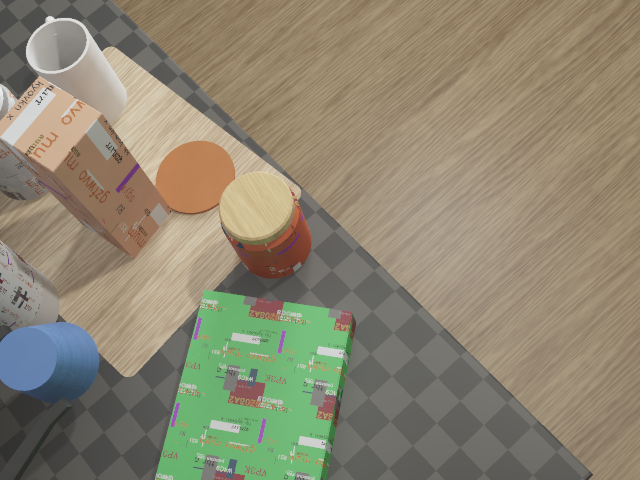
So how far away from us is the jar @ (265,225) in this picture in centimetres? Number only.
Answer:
77.2
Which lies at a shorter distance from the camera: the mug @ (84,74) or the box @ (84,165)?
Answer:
box
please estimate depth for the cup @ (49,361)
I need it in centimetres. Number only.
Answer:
69.0
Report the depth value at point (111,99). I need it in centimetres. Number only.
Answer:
93.5
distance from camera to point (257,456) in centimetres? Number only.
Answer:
75.9
